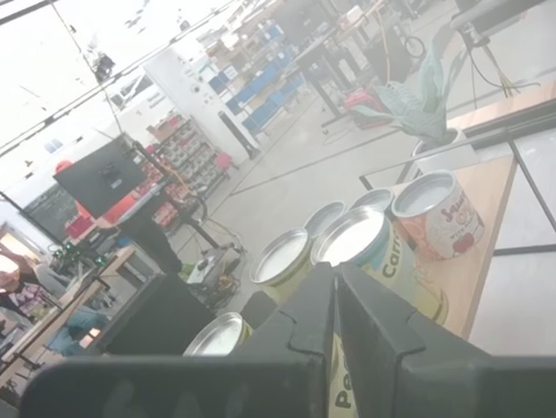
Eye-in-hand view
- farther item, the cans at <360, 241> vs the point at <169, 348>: point at <169, 348>
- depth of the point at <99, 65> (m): 4.07
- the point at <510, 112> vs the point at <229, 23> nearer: point at <510, 112>
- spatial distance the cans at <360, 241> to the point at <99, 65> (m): 4.54
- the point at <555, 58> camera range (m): 2.02
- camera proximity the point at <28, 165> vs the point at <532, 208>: point at <532, 208>
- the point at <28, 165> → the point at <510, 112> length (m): 4.11
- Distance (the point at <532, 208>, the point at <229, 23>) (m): 5.05
